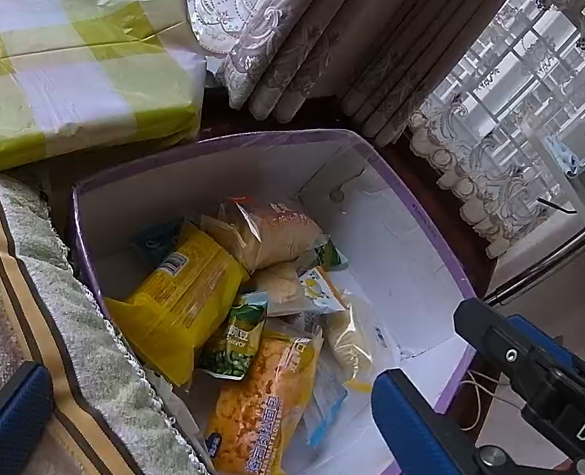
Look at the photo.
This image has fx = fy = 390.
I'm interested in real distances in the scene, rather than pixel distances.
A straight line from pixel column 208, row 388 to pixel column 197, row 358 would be 2.4 centimeters long.
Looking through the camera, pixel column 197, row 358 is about 26.2 centimeters away.
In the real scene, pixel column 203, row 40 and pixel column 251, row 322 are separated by 100.8 centimeters, point to point.
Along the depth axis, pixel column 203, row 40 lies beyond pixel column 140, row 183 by 79.3 centimeters.
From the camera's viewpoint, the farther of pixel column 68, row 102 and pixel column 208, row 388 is pixel column 208, row 388.
